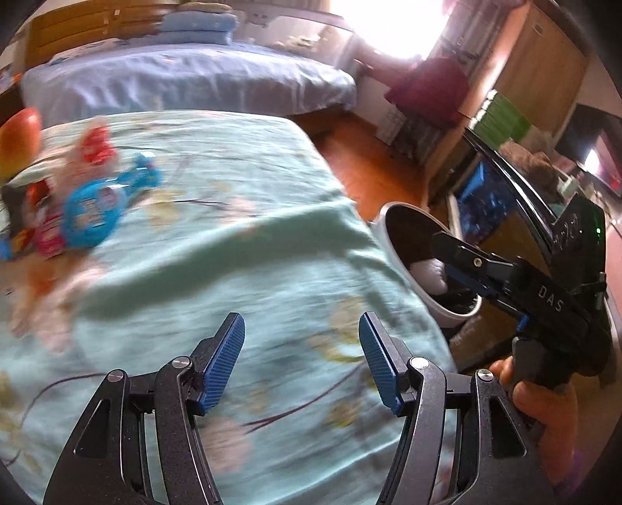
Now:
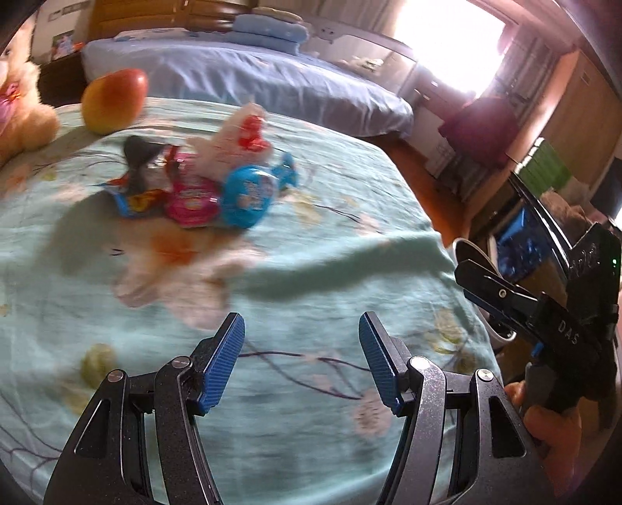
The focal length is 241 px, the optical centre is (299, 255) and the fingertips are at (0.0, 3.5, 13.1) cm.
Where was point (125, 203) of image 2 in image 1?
[6, 248]
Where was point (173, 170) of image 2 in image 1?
[40, 205]
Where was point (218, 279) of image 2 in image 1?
[67, 304]
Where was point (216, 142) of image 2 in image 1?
[64, 168]
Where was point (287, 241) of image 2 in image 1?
[131, 250]
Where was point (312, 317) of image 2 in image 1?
[145, 334]
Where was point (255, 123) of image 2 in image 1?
[98, 135]
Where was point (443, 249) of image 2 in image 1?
[357, 219]
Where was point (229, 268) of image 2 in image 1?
[73, 291]
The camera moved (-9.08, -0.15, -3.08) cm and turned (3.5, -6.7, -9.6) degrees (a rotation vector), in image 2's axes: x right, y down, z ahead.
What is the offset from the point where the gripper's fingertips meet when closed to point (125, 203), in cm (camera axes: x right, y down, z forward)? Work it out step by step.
Same point in image 1: (6, 248)
Lens distortion: too large to triangulate
Depth by eye ≈ 13.4 cm
Right of the camera ≈ -12.2 cm
Down from the camera ≈ -3.6 cm
Offset = (right, down, depth) − fingertips = (-12.2, -3.6, 13.4) − (0.0, 3.5, 13.1) = (-12.2, -7.1, 0.3) cm
Would the fingertips close on that exact spot? no
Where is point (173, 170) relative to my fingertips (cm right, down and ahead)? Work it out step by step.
Same point in image 1: (40, 205)
Lens distortion: too large to triangulate
Depth by eye ≈ 15.9 cm
Right of the camera ≈ -9.7 cm
Down from the camera ≈ -6.5 cm
Offset = (right, down, depth) − fingertips = (-9.7, -6.5, 15.9) − (0.0, 3.5, 13.1) = (-9.7, -10.0, 2.8) cm
Would the fingertips close on that exact spot? no
